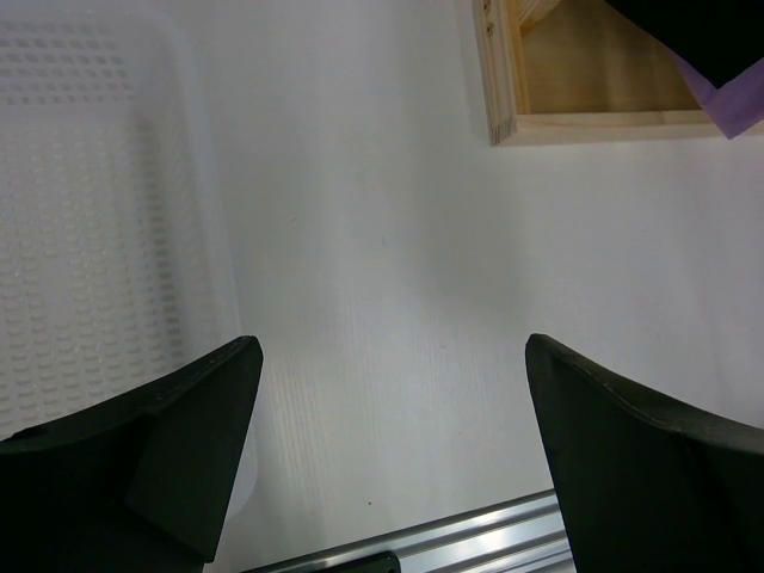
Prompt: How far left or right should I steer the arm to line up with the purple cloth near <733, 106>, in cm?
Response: Right: 29.8 cm.

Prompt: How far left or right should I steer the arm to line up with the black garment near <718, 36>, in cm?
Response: Right: 24.6 cm.

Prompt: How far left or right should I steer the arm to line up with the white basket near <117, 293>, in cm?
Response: Left: 22.3 cm.

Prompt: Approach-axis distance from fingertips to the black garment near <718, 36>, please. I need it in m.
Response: 0.292 m.

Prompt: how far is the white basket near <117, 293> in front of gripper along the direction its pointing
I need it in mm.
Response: 155 mm.

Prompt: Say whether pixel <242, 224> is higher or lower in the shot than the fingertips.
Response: Higher.

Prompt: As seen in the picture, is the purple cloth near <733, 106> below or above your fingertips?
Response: Above.

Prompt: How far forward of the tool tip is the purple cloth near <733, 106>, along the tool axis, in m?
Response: 0.302 m.

